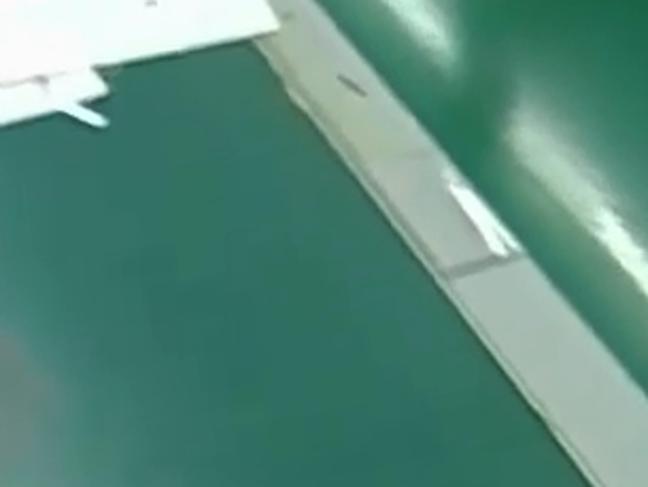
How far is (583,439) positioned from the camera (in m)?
0.521

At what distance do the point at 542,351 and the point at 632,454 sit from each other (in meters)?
0.054

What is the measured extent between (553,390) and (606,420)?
0.074ft

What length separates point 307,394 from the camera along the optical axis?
21.22 inches

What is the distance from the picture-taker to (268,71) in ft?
2.171

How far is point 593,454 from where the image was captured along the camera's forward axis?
51.8 centimetres

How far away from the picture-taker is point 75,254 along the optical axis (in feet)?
1.935

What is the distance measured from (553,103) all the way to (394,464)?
459mm

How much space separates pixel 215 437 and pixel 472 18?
1.515 ft

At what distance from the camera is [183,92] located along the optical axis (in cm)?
65.7

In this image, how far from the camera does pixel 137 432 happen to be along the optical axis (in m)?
0.522

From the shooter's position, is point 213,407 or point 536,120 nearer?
point 213,407

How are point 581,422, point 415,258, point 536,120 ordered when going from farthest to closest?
1. point 536,120
2. point 415,258
3. point 581,422

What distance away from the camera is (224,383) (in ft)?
1.783

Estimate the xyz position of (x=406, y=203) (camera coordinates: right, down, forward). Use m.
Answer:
(0.035, -0.017, 0.609)

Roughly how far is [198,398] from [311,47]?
0.711 feet

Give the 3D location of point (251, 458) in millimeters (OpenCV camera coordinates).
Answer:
(-26, 77, 520)

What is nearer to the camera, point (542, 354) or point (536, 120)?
point (542, 354)

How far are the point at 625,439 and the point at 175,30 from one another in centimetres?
32.3

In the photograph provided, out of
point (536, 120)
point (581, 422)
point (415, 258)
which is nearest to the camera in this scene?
point (581, 422)

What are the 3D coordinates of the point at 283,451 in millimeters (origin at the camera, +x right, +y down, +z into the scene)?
(-14, 75, 522)

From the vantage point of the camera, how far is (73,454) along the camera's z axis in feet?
1.692

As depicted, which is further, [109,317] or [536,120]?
[536,120]
